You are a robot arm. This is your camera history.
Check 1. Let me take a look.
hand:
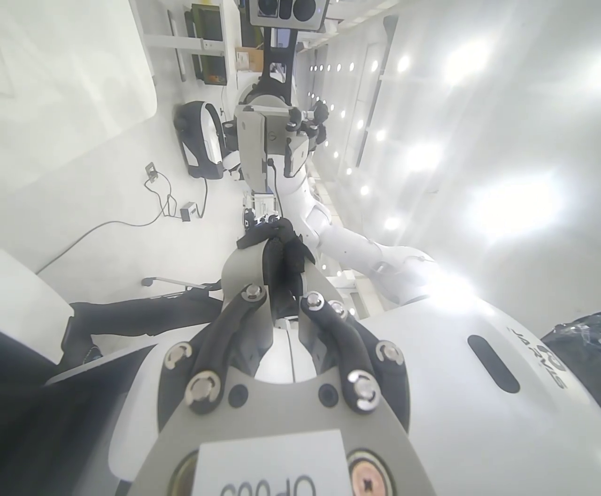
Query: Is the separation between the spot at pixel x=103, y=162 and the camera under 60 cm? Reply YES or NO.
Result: NO
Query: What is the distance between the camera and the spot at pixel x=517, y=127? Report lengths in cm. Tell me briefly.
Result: Close to 325.9 cm.
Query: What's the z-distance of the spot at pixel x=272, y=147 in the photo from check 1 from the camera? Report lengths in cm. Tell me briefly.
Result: I'd say 21.9 cm.
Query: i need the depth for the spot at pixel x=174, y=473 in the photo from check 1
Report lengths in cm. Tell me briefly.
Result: Depth: 4.7 cm.
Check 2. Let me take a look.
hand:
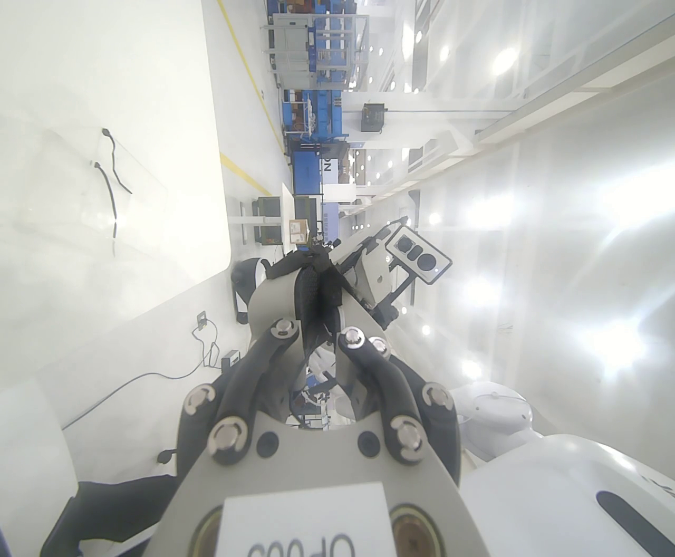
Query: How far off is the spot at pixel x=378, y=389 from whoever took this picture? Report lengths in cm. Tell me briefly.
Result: That's 7.3 cm.
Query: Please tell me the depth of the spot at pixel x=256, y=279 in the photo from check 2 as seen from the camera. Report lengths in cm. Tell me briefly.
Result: Estimated at 235.4 cm.
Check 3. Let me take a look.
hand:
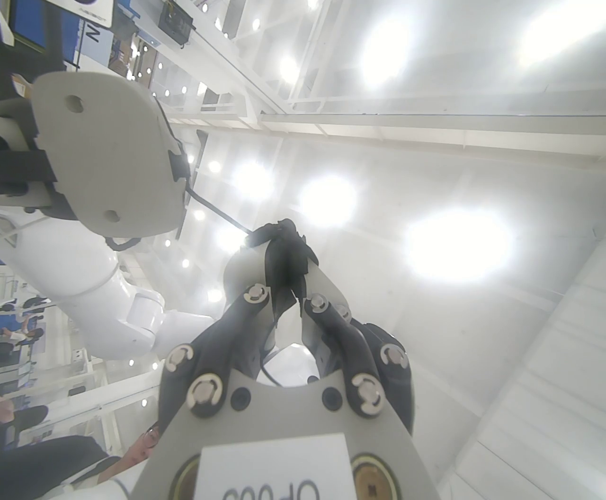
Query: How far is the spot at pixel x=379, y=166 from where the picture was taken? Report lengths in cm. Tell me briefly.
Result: Approximately 424.9 cm.
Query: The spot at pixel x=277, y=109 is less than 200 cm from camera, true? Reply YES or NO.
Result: NO
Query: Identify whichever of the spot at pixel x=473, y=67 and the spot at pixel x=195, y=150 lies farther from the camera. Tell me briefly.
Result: The more distant is the spot at pixel x=195, y=150.
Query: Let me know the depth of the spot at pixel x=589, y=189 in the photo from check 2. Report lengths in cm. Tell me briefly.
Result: Its depth is about 298.6 cm.
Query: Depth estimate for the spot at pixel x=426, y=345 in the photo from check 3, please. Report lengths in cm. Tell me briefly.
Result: The depth is 429.4 cm.
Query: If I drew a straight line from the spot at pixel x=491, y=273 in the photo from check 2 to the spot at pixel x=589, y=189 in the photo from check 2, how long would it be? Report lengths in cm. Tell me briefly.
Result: roughly 162.5 cm
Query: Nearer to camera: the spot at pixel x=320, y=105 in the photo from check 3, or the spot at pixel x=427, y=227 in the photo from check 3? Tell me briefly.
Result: The spot at pixel x=427, y=227 in the photo from check 3 is in front.
